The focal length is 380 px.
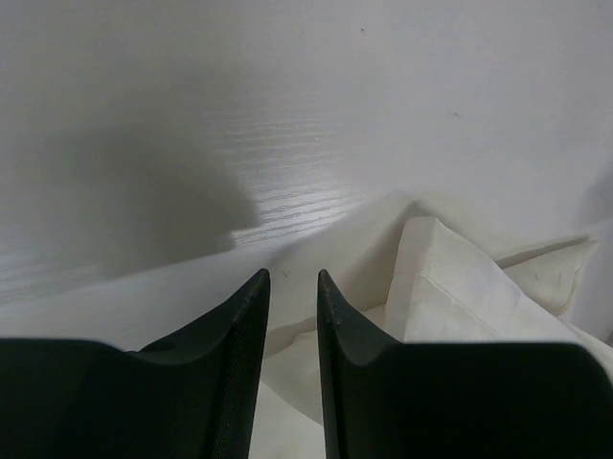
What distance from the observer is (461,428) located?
0.097 feet

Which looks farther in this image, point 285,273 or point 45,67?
point 285,273

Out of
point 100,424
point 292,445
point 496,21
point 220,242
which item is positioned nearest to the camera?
point 100,424

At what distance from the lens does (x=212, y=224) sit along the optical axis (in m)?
0.145

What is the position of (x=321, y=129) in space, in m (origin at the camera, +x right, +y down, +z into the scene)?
(0.006, -0.042, 0.152)

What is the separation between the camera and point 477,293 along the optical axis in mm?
214

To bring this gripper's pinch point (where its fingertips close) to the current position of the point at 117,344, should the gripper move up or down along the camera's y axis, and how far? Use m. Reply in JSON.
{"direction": "down", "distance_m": 0.027}

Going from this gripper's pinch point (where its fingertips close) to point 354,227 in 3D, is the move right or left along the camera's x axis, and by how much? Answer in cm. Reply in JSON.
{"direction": "right", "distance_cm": 3.0}

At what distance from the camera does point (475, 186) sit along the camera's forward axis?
0.761ft

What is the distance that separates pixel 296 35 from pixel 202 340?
0.346ft

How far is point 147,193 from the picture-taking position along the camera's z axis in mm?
127

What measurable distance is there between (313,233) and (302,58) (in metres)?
0.076

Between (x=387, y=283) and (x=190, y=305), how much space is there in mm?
120

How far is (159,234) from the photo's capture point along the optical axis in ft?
0.445

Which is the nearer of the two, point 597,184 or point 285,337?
point 285,337

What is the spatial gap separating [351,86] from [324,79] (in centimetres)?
1.4

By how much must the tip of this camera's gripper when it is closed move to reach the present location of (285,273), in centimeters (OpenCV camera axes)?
(-0.4, 0.2, 2.9)

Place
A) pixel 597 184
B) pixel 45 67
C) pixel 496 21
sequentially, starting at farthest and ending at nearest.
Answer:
pixel 597 184, pixel 496 21, pixel 45 67

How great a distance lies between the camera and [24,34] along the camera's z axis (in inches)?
3.65

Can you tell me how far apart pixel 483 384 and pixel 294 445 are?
250mm

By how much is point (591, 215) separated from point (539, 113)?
0.645 ft

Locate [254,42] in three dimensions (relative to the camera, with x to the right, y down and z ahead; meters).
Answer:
(-0.017, -0.063, 0.123)

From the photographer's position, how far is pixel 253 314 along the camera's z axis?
0.353 ft

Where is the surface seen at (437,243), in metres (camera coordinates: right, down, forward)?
(0.067, 0.005, 0.192)

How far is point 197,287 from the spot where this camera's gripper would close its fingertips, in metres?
0.040

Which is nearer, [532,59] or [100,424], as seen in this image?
[100,424]

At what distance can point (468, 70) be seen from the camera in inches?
7.19
